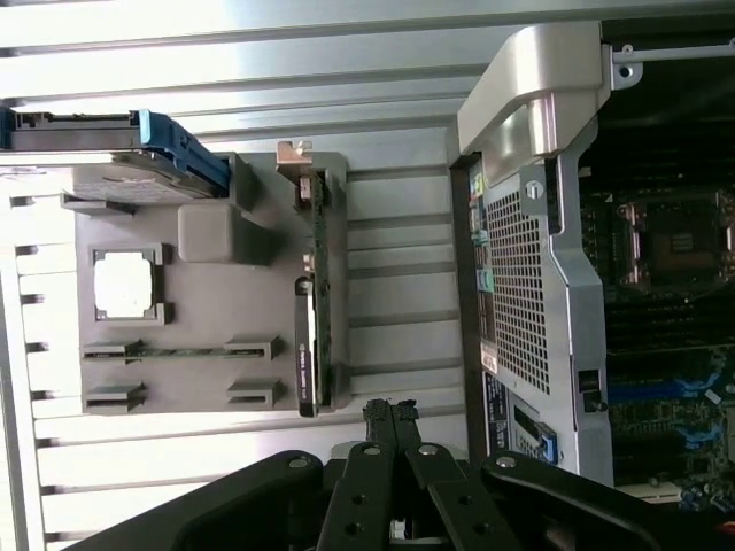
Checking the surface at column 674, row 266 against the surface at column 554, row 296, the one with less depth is the surface at column 554, row 296.
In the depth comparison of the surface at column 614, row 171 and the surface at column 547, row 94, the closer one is the surface at column 547, row 94.
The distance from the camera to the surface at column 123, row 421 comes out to 37.5 centimeters.
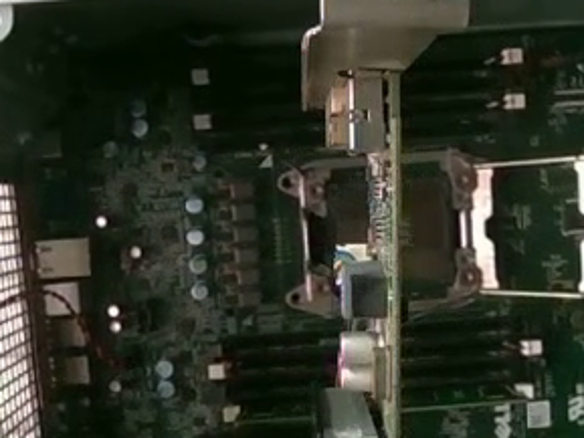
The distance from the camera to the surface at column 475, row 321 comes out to 37.9 centimeters.
